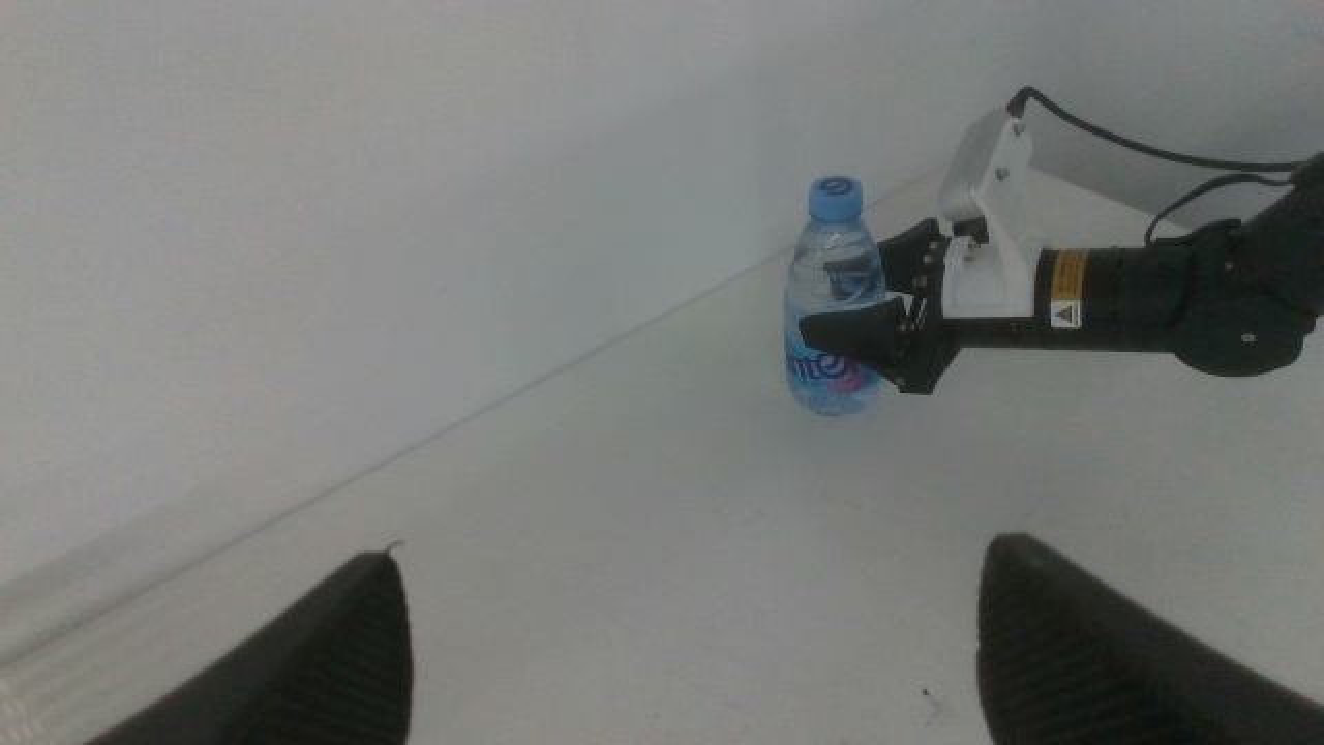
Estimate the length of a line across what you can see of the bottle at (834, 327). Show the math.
Actual size ≈ 16.0 cm
Opposite edges: (834, 176), (834, 414)
Size in the image = 414 - 176 = 238 px
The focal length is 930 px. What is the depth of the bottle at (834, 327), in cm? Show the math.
Depth = focal length * actual size / size in the image = 930 * 16.0 / 238 = 62.5 cm
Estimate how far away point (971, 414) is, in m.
0.636
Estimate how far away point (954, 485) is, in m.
0.591
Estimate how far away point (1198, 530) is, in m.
0.541
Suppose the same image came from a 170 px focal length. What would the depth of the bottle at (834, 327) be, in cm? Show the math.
Depth = focal length * actual size / size in the image = 170 * 16.0 / 238 = 11.4 cm
